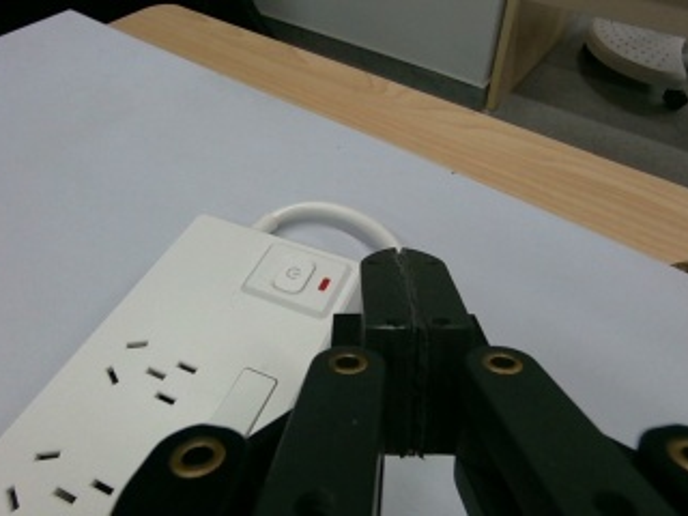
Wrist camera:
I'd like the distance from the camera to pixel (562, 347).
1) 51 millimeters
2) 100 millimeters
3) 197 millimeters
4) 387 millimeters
3

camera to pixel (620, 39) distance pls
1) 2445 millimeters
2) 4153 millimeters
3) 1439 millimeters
3

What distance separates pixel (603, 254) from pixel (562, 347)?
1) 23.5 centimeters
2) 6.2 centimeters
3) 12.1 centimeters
2

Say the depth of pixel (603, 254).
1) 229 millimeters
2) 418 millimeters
1

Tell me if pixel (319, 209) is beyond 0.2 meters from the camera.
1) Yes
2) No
1

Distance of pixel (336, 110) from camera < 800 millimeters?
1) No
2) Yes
2

